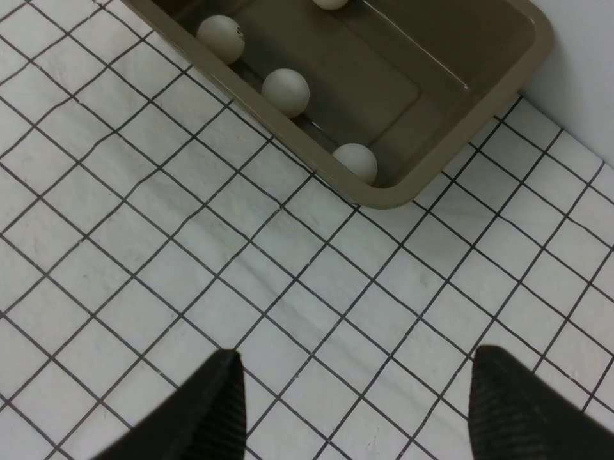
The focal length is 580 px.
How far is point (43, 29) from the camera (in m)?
0.499
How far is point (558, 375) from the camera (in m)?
0.463
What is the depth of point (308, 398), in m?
0.430
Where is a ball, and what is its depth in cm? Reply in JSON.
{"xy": [286, 91], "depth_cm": 47.0}
